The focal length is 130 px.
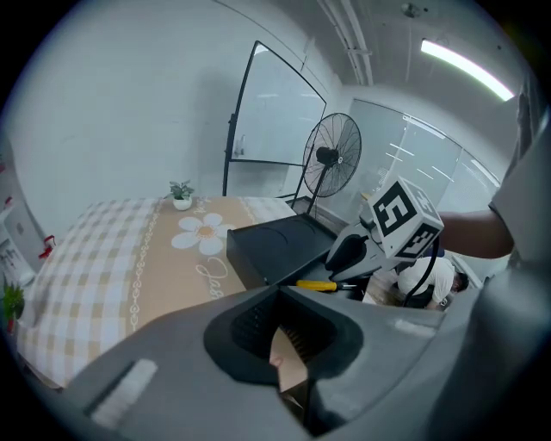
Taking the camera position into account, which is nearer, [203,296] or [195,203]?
[203,296]

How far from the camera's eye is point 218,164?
1.06 metres

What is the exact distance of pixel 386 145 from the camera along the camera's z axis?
1.61m

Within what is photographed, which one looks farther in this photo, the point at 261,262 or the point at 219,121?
the point at 219,121

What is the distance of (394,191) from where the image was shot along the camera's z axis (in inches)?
4.82

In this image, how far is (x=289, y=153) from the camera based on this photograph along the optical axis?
1.29 m

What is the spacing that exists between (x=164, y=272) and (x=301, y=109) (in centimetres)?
155.7

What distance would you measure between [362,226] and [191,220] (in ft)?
1.40

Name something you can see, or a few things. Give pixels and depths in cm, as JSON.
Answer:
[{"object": "screwdriver", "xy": [324, 285], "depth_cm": 24.7}]

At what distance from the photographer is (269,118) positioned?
0.87 m

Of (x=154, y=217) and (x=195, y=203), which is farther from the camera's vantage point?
(x=195, y=203)

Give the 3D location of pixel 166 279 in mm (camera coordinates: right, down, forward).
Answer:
(-210, 111, 193)

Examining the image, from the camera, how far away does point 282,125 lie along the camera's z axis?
1.01 metres

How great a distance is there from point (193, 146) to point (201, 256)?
987 millimetres

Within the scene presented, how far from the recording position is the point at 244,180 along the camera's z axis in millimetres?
1405

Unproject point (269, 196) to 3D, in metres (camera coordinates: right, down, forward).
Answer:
(-0.100, -0.366, 1.884)

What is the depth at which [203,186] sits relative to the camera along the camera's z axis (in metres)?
1.07

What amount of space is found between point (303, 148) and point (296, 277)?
5.139 ft
